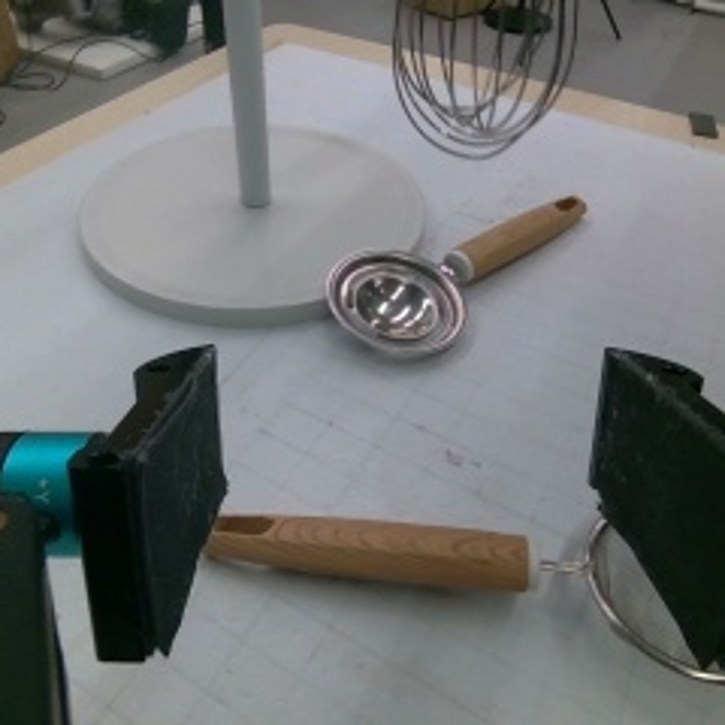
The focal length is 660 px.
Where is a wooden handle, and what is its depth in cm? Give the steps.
Pixel: (448, 557)
Endpoints: (367, 579), (373, 519)
Apparent span = sqrt((373 - 367)^2 + (579 - 519)^2) = 60 px
Real span: about 2.0 cm
Distance = focal length * real span / apparent span = 660 * 2.0 / 60 = 22.0 cm
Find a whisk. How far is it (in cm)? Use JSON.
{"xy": [484, 107], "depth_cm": 52.1}
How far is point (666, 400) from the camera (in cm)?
8.4
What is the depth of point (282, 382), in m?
0.311
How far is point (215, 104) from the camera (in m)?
0.527
